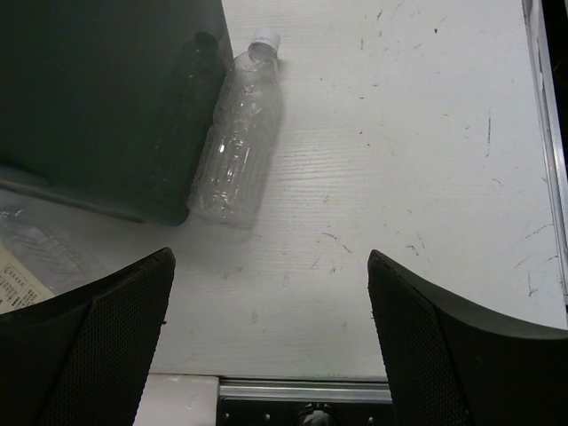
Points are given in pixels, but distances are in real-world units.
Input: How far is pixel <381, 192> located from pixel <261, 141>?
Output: approx. 13.7 centimeters
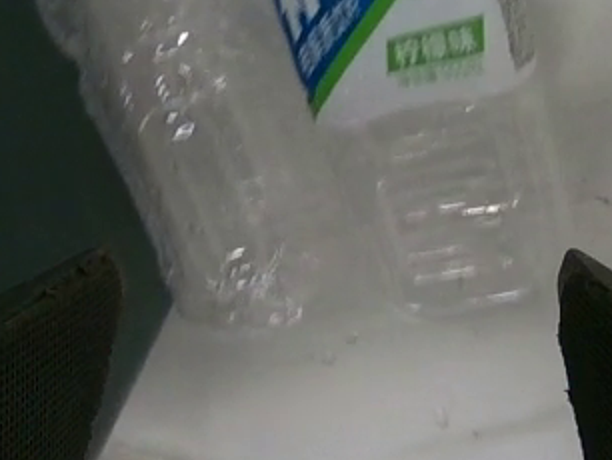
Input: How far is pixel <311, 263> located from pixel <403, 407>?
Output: approx. 7.8 centimeters
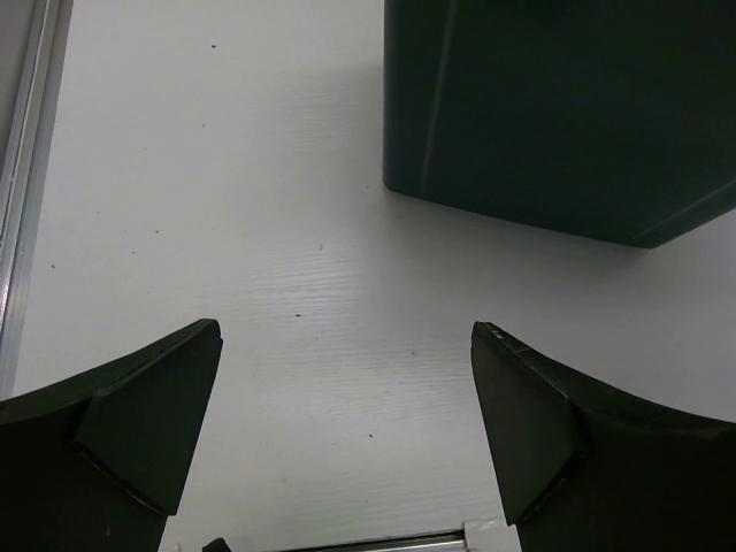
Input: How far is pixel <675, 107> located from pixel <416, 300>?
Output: approx. 22.2 centimeters
